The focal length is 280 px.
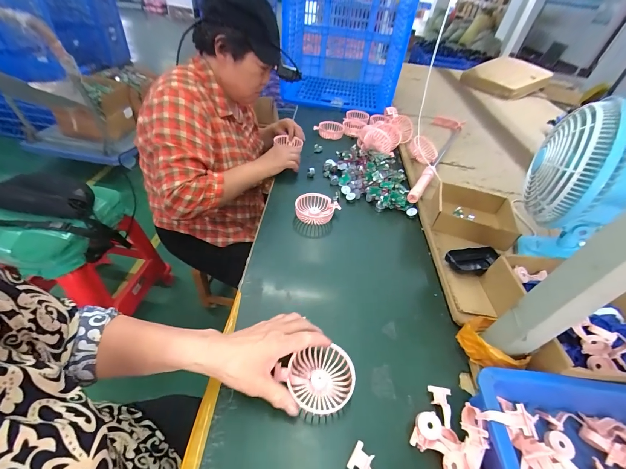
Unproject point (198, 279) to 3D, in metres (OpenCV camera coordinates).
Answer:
(-0.505, 0.200, 1.219)

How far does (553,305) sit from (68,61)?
195.9 cm

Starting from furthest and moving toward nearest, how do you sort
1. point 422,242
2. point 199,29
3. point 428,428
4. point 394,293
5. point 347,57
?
1. point 347,57
2. point 199,29
3. point 422,242
4. point 394,293
5. point 428,428

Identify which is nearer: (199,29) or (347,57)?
(199,29)

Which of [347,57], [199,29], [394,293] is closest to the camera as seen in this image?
[394,293]

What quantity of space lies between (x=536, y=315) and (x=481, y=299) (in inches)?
5.39

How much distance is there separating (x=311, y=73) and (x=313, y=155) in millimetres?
758

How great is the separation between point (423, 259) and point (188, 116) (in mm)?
613

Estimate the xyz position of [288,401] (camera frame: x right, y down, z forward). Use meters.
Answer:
(-0.030, 0.204, 0.339)

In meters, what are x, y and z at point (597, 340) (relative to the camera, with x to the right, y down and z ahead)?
(0.393, 0.146, 0.383)

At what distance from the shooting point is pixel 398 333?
45.9 cm

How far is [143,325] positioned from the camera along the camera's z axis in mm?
361

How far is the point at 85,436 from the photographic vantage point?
22.3cm

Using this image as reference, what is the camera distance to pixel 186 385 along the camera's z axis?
0.526 m

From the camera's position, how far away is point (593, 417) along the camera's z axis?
1.219 feet

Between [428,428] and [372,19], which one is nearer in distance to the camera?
[428,428]

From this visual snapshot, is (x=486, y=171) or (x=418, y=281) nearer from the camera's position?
(x=418, y=281)

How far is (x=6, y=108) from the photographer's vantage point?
1.783 meters

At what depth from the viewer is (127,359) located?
0.334 meters

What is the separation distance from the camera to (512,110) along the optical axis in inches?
49.79

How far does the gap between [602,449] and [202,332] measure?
0.518m

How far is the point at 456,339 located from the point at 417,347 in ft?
0.202

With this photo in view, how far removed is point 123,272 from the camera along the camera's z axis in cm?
129.9
